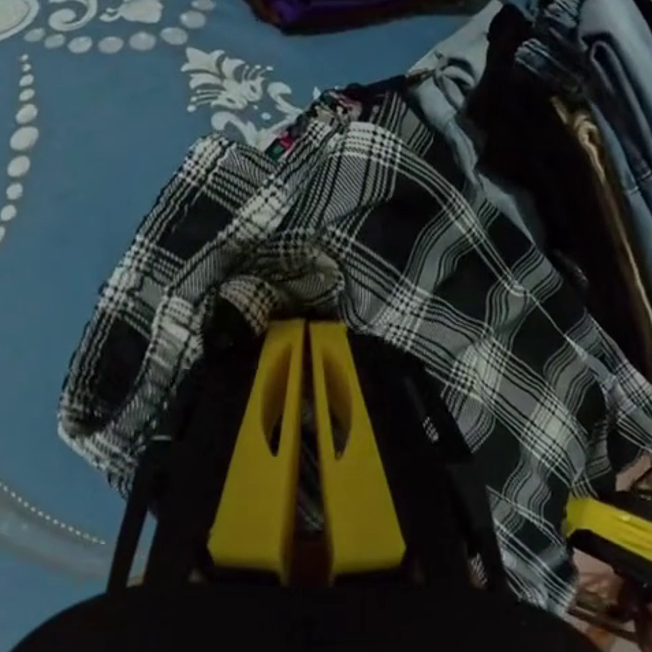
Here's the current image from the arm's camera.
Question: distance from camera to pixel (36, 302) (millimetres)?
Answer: 202 mm

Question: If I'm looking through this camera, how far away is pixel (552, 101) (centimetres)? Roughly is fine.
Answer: 23 cm

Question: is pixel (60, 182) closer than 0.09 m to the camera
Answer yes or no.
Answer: No

